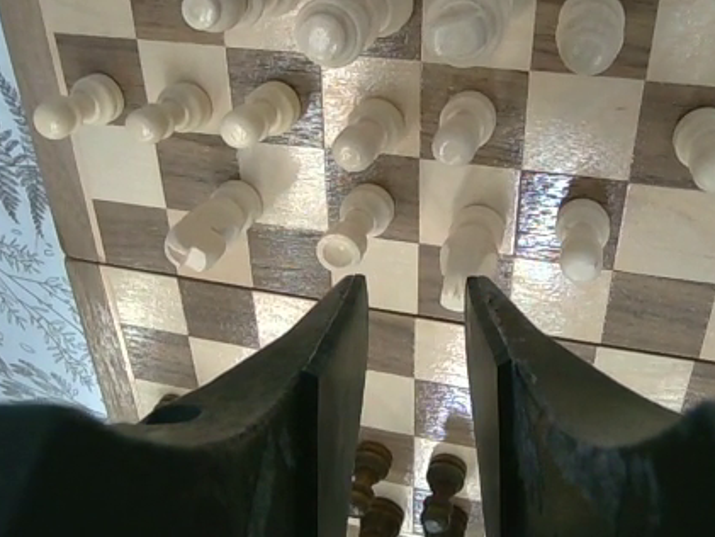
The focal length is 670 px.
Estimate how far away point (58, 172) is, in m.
0.239
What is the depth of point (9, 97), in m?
0.263
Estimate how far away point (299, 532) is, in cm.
7.6
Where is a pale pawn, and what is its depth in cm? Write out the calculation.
Location: (94, 102)
Opposite edges: (33, 120), (120, 92)
Size in pixels = sqrt((120 - 33)^2 + (120 - 92)^2) = 91 px
True size: about 2.8 cm
Distance from the camera = focal length * true size / size in pixels = 670 * 2.8 / 91 = 20.6 cm
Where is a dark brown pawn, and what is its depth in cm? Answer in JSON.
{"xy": [372, 456], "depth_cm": 26.4}
